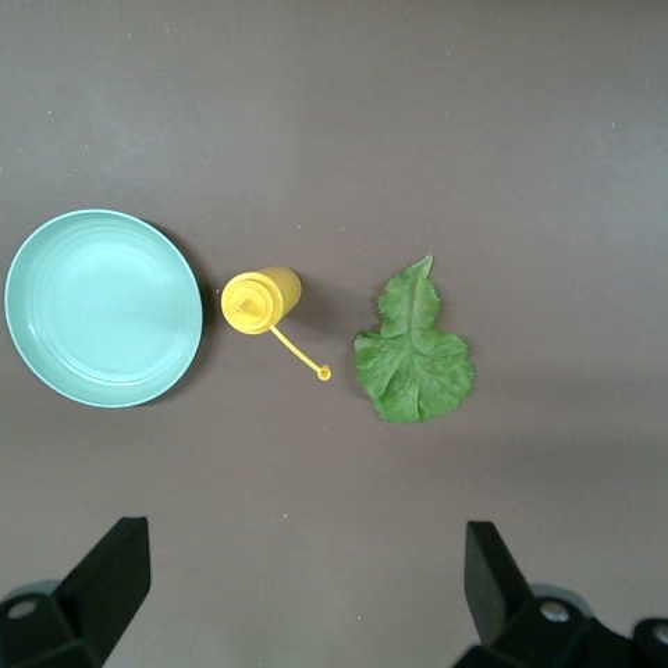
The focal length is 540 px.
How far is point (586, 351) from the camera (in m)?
0.549
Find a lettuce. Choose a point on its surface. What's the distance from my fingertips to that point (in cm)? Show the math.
Where the fingertips would meet: at (313, 532), depth ≈ 16.4 cm
Lettuce: at (416, 355), depth ≈ 54.6 cm
Forward = object depth - fingertip depth = 54.6 - 16.4 = 38.2 cm
Right of the fingertips ≈ 8.0 cm
Down from the fingertips ≈ -4.0 cm
Distance = sqrt(forward^2 + right^2 + down^2) = sqrt(38.2^2 + 8.0^2 + (-4.0)^2) = 39.2 cm
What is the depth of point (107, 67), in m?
0.514
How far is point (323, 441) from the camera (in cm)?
57.7
